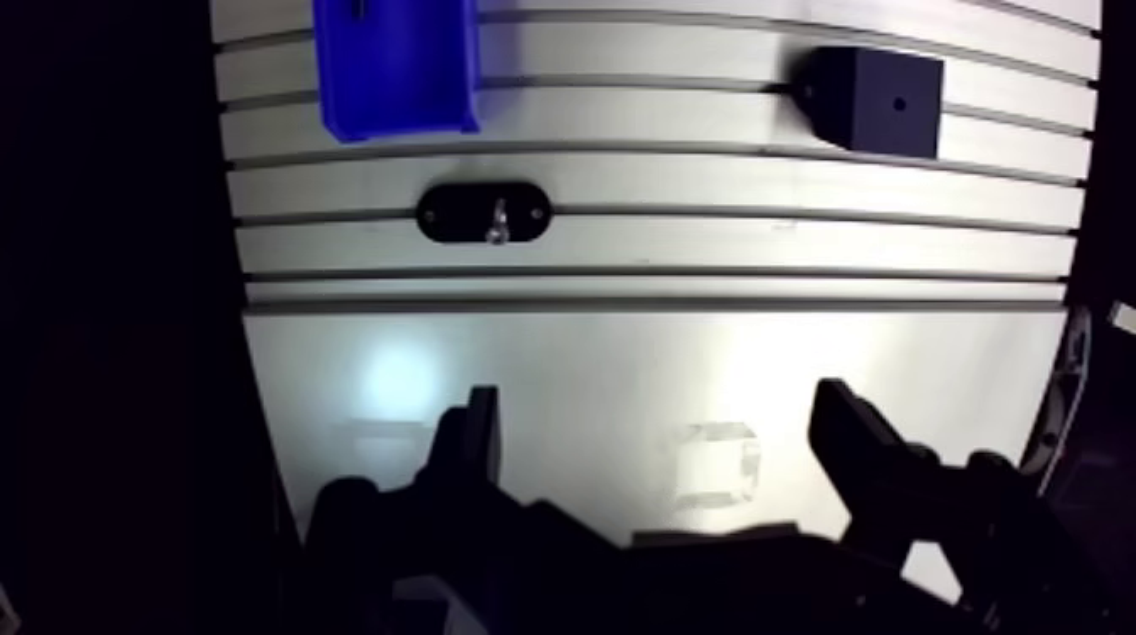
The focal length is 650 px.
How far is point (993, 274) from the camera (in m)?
0.51
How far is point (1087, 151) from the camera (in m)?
0.45
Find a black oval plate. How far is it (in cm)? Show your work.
Location: (458, 213)
Opposite edges: (415, 212), (553, 212)
Span in pixels = 553 - 415 = 138 px
Actual span ≈ 10.6 cm
Distance = focal length × actual span / span in pixels = 650 × 10.6 / 138 = 49.9 cm
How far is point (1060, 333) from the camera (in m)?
0.51
